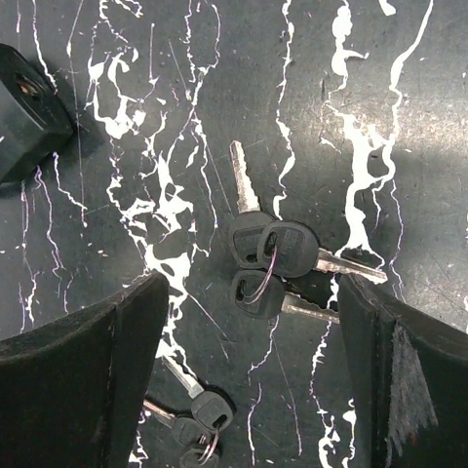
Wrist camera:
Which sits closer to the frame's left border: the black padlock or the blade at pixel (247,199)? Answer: the black padlock
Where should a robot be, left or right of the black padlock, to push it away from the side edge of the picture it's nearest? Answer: left
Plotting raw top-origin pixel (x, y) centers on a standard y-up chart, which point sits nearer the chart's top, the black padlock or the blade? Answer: the blade
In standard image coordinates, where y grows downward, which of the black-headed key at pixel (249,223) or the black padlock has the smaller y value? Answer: the black padlock
